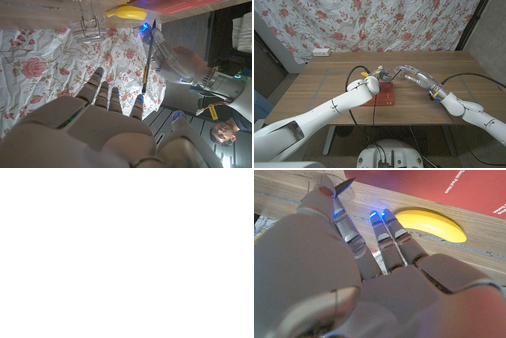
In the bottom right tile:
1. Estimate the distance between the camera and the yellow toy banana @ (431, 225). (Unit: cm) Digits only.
25.3
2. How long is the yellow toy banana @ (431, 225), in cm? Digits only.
14.0
